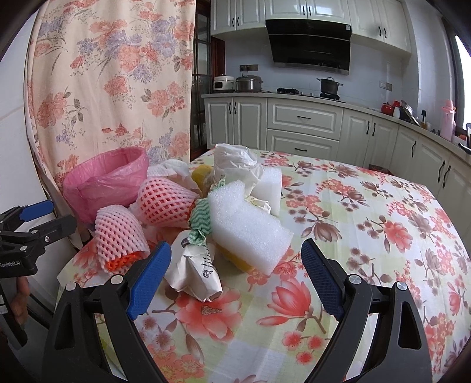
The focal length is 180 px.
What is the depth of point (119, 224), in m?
0.20
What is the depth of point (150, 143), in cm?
62.8
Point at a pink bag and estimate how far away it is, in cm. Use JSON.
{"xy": [112, 177], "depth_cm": 28.6}
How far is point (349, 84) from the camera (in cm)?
148.5
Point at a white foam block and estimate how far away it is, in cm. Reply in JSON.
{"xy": [252, 234], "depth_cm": 18.1}
